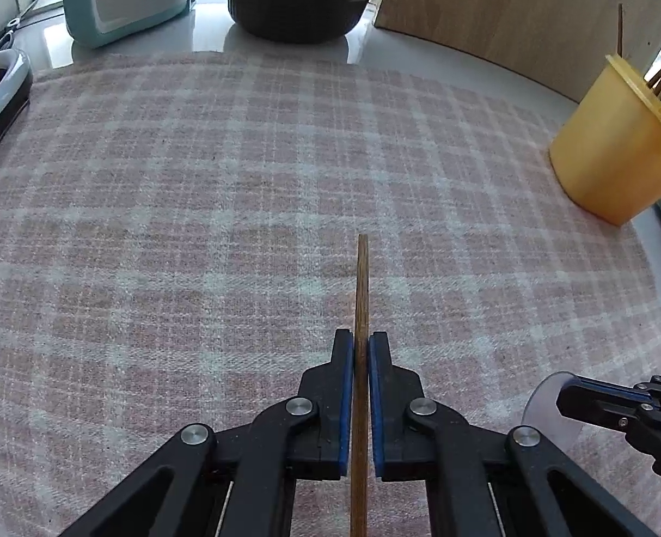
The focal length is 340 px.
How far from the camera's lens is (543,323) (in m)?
0.19

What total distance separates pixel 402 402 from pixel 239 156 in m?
0.17

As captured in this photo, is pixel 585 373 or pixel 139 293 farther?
pixel 585 373

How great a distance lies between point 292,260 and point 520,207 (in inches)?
7.45

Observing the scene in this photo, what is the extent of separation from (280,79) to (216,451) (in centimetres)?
26.7

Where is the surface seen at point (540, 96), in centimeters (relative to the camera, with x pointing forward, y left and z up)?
(38.5, -31.3, 26.0)

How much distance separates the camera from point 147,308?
0.15 m

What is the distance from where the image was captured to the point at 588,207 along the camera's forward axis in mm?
260

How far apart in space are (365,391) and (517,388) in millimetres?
111

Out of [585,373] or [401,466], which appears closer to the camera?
[401,466]

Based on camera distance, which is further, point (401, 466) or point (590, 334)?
point (590, 334)

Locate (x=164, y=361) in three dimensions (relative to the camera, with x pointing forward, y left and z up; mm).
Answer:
(138, 77, -43)

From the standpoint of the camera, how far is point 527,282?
0.20 meters

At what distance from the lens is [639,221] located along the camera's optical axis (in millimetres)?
303

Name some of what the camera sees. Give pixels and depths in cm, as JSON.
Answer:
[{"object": "single wooden chopstick", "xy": [361, 402], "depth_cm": 11.7}, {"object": "pink plaid cloth", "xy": [194, 212], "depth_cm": 17.5}, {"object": "yellow utensil holder", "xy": [624, 146], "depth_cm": 19.0}]

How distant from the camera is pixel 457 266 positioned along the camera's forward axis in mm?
197

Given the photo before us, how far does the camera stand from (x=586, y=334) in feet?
0.64

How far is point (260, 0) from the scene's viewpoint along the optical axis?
0.751 feet
